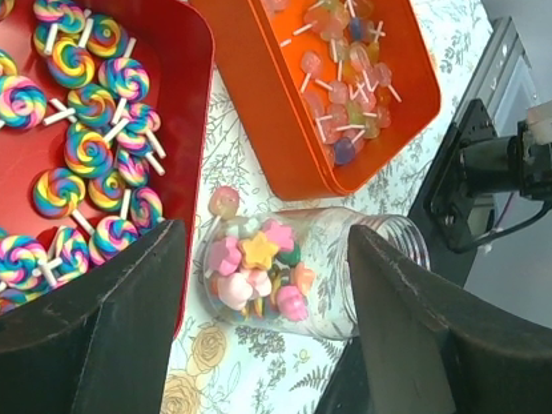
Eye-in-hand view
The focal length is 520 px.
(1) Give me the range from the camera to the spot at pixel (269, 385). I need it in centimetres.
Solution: 37.6 centimetres.
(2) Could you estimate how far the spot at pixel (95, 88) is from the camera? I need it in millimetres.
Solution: 283 millimetres.
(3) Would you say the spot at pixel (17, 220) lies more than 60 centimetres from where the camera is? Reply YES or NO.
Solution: NO.
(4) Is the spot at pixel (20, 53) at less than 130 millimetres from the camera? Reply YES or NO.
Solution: NO.
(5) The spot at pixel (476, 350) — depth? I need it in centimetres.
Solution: 6.1 centimetres.
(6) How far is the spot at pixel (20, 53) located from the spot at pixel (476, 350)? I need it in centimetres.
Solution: 27.2 centimetres.
